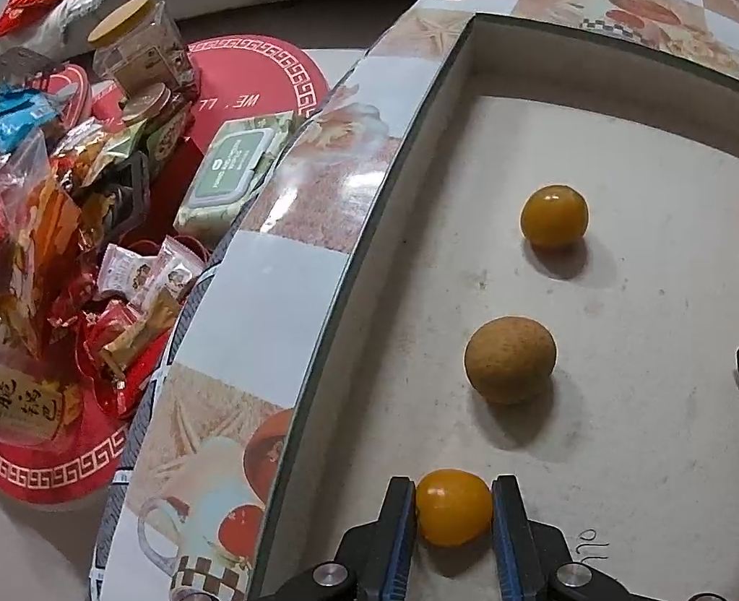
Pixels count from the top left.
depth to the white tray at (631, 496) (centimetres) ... 10.7
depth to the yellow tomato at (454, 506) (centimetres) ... 10.2
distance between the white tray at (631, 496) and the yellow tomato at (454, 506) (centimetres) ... 5.8
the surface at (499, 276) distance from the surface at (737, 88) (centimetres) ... 16.1
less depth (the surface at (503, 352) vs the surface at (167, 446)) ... surface at (503, 352)
